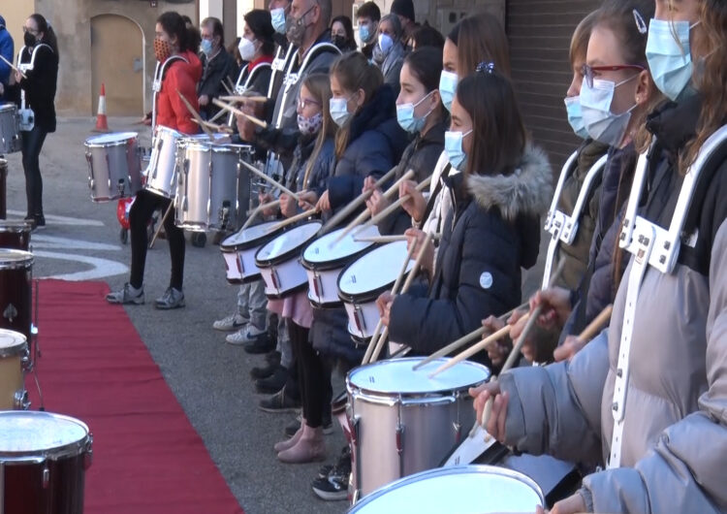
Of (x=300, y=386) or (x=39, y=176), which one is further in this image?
(x=39, y=176)

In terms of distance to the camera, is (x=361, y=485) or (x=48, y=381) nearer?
(x=361, y=485)

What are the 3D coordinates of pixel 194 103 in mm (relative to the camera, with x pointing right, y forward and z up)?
(-1183, 16500, 1074)

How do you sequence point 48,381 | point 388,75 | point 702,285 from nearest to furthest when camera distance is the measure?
1. point 702,285
2. point 48,381
3. point 388,75

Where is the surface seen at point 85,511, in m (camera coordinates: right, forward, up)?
(-1.11, 9.42, -1.02)

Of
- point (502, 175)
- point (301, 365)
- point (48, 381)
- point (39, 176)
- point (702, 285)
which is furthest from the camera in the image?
point (39, 176)

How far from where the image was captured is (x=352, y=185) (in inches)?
416

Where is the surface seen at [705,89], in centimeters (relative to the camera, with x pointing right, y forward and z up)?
(63, 434, 31)

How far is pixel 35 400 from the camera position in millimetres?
12312

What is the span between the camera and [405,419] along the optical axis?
6.62m

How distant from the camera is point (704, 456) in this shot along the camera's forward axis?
12.7 ft

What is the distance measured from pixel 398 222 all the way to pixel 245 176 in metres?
4.47

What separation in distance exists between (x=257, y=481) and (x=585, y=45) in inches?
159

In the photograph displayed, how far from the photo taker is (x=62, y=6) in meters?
52.3

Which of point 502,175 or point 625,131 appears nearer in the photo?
point 625,131

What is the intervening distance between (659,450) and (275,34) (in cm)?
1355

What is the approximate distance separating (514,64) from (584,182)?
45.3ft

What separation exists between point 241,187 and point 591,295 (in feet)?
27.5

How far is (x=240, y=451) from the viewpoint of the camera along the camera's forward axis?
11.2 meters

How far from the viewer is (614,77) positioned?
609cm

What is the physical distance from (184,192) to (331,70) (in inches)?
128

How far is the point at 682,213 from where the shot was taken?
168 inches

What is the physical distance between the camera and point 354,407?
696 cm
